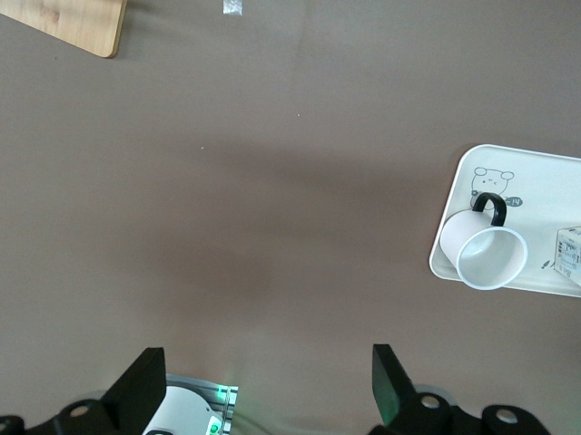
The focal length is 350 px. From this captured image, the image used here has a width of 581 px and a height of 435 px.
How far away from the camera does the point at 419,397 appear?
108mm

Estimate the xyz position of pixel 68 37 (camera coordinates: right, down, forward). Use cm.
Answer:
(-29.0, -23.8, 45.0)

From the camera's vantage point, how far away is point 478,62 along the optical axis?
18.05 inches

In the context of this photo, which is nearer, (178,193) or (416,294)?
(178,193)

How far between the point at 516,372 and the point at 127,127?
0.787 m

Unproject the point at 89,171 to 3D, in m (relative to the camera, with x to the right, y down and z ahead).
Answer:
(-0.305, -0.075, 0.523)

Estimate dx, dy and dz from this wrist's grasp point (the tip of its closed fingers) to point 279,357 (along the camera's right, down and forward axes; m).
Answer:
(-0.016, 0.187, 0.479)

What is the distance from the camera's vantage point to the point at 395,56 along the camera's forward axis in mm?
458

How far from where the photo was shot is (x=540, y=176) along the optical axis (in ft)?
1.676

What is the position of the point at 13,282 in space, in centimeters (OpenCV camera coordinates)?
(-48.0, 10.4, 59.7)

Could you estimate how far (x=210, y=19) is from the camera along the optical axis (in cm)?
44.7

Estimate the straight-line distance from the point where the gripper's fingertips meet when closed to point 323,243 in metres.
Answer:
0.399

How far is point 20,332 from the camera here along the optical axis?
635 millimetres

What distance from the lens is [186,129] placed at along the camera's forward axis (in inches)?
19.58

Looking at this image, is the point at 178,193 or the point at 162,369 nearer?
the point at 162,369

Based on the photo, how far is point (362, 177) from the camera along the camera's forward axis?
518 mm

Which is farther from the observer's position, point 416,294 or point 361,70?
point 416,294

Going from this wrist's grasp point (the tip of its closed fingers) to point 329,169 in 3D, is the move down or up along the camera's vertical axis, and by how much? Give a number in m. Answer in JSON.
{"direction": "up", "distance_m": 0.139}

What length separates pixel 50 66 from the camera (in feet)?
1.545

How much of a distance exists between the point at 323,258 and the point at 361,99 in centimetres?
24.8

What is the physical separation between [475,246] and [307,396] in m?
0.417

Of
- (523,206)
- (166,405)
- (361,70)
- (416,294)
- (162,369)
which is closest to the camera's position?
(162,369)

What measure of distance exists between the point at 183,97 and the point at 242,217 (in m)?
0.190

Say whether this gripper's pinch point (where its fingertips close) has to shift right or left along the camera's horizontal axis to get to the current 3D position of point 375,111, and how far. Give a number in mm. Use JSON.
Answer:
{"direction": "right", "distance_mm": 123}

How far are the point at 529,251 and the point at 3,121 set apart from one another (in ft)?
2.680

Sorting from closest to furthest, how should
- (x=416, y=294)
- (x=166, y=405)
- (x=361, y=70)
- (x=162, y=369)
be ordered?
(x=162, y=369) < (x=361, y=70) < (x=416, y=294) < (x=166, y=405)

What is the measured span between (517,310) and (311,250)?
372 millimetres
